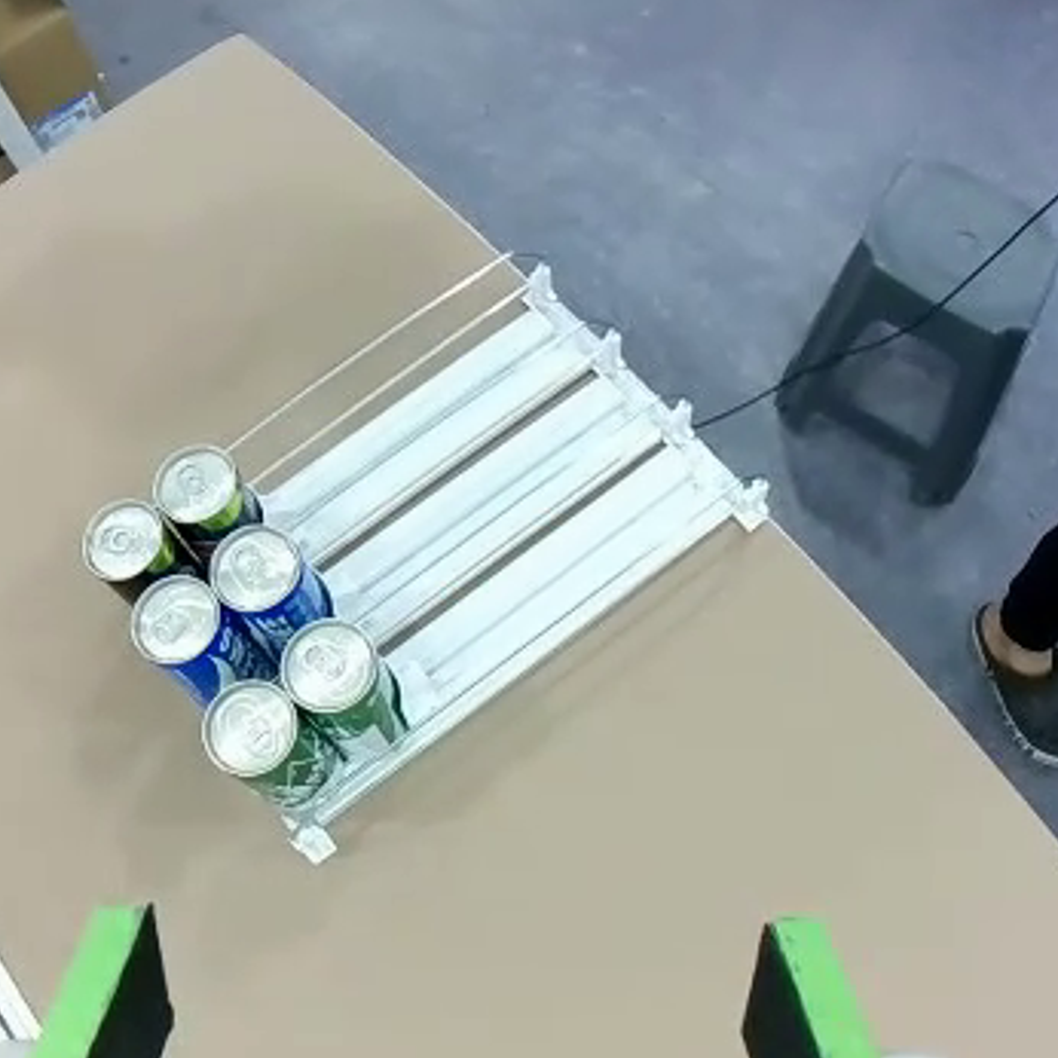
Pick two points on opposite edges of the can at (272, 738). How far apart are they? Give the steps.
True size ≈ 4.7 cm
Endpoints: (236, 775), (299, 712)
Size in the image = √((299 − 236)² + (775 − 712)²) = 89 px
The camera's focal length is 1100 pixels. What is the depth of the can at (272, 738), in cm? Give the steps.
Distance = focal length × true size / size in the image = 1100 × 4.7 / 89 = 58.1 cm
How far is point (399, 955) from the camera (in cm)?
66.0
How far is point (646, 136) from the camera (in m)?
1.933
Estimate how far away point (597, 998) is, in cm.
63.8
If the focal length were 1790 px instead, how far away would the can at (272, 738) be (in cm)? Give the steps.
Distance = focal length × true size / size in the image = 1790 × 4.7 / 89 = 94.5 cm
